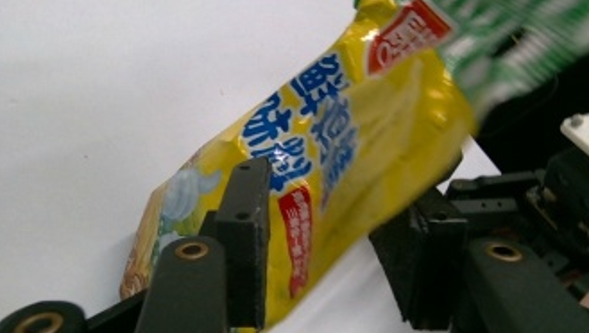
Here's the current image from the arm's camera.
<question>Can you tell me which is farther away, the surface at (398, 258) or the surface at (49, 113)?
Options: the surface at (49, 113) | the surface at (398, 258)</question>
<answer>the surface at (49, 113)</answer>
<question>Work out how far the pouch at (351, 131) is from the camera's viewpoint.
Options: 105 mm | 39 mm | 64 mm</question>
<answer>105 mm</answer>
<question>Estimate how far from the lens the surface at (441, 208) is.
Options: 58 mm | 117 mm | 41 mm | 83 mm</question>
<answer>83 mm</answer>
